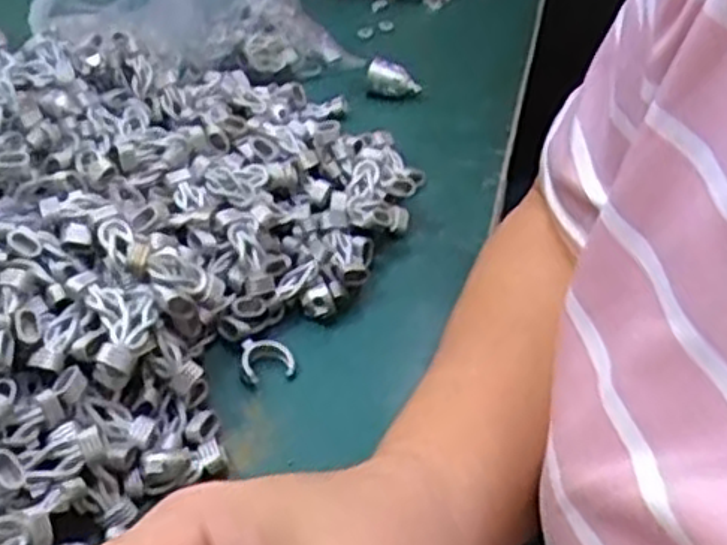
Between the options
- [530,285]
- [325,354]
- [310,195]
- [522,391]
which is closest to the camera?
[522,391]

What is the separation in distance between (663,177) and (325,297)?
241 millimetres

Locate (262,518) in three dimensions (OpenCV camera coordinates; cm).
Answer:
(-2.4, 5.9, 22.5)

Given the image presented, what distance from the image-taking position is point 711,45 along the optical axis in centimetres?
22.6

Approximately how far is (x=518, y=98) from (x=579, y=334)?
0.39 meters

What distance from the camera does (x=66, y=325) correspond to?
0.39 m

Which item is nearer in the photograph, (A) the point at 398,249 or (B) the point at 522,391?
(B) the point at 522,391

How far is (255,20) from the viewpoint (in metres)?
0.62

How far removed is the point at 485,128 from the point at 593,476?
39.6 cm

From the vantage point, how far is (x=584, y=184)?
1.022ft

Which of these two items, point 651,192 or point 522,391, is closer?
point 651,192

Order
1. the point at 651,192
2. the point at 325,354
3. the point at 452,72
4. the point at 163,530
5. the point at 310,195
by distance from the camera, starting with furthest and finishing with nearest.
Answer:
the point at 452,72
the point at 310,195
the point at 325,354
the point at 651,192
the point at 163,530

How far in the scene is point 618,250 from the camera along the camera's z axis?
257mm

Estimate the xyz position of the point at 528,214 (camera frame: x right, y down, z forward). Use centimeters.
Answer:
(6.7, -2.4, 37.5)

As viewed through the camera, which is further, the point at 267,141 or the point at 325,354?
the point at 267,141

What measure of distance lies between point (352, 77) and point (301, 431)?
1.033 ft

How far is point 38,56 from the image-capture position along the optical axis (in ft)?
1.70

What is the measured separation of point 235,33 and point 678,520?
479 millimetres

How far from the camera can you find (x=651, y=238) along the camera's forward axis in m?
0.24

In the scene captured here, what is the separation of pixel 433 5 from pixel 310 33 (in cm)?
12.5

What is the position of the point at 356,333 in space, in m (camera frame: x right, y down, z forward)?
(-0.003, 0.030, 0.460)

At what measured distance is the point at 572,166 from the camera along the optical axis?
320 mm

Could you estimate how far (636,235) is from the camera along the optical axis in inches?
9.86
